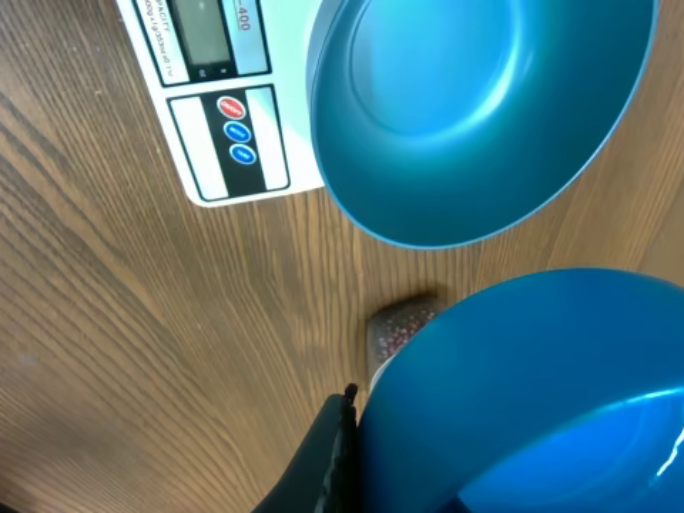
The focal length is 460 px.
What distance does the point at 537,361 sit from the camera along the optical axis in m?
0.065

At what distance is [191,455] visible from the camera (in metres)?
0.502

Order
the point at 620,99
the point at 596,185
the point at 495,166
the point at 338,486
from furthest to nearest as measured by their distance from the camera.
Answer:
the point at 596,185 → the point at 495,166 → the point at 620,99 → the point at 338,486

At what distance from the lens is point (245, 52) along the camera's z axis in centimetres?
23.6

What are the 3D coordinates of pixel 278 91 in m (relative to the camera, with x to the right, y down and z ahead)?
(-0.034, -0.089, 0.253)

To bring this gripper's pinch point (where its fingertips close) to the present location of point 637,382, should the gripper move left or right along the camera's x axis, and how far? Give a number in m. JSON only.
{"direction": "right", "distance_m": 0.031}

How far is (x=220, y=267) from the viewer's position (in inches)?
13.70

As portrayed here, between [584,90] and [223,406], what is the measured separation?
409 mm

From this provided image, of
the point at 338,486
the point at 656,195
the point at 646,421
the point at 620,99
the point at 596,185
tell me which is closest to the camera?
the point at 338,486

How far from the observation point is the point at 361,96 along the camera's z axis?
252 millimetres

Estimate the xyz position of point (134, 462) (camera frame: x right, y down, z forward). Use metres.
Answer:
(-0.206, 0.206, 0.474)

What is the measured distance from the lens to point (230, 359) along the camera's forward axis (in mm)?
419

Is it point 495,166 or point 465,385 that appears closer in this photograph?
point 465,385

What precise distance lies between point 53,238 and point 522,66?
29.8cm

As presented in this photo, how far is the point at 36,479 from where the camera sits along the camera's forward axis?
43.9cm

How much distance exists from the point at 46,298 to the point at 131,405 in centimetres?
14.3

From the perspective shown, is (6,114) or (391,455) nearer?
(391,455)

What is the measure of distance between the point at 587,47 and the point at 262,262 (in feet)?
0.830

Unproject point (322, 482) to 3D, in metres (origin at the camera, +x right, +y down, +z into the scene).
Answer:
(-0.002, 0.030, 0.061)

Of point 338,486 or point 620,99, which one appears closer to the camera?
point 338,486

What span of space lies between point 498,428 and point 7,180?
0.292 m

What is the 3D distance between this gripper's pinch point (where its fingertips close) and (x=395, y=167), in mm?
199

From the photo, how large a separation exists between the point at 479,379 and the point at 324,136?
0.165m

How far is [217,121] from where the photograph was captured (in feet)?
0.847

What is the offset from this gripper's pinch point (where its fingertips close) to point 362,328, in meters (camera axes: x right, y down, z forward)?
(0.015, 0.037, 0.360)

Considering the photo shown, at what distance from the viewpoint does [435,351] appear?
7.9 centimetres

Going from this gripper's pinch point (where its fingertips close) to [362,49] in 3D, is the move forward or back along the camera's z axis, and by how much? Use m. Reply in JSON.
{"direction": "forward", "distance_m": 0.142}
